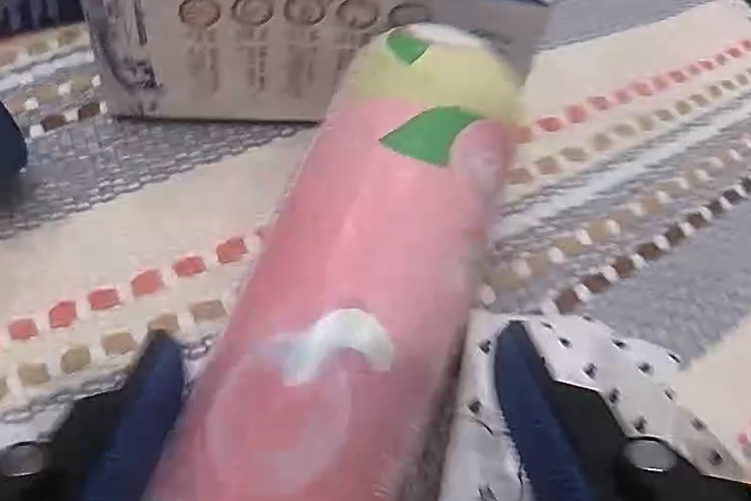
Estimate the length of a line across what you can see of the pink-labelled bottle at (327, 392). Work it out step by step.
Actual size: about 4.3 cm
Edge pixels: (218, 343), (421, 435)
Size in the image = sqrt((421 - 218)^2 + (435 - 343)^2) = 223 px
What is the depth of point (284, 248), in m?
0.121
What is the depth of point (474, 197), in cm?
12.8
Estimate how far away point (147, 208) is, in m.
0.170
